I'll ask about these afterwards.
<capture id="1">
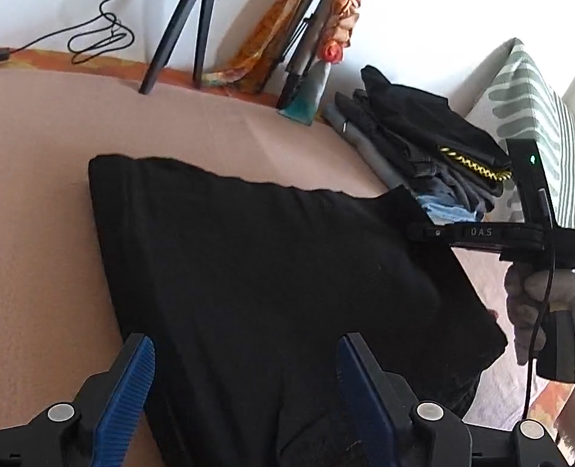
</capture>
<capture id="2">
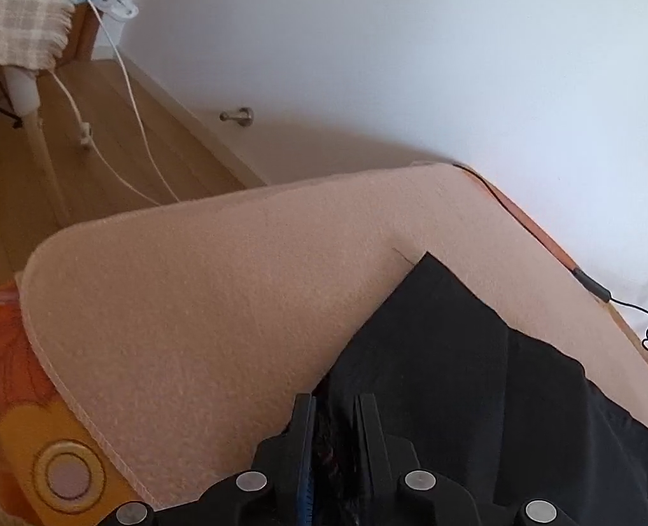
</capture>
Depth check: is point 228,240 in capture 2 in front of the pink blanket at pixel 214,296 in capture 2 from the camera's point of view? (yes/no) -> no
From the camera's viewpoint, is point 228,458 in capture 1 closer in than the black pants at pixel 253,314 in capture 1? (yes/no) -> yes
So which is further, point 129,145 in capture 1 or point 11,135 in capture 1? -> Point 129,145 in capture 1 is further away.
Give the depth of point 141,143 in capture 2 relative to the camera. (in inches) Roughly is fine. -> About 31 inches.
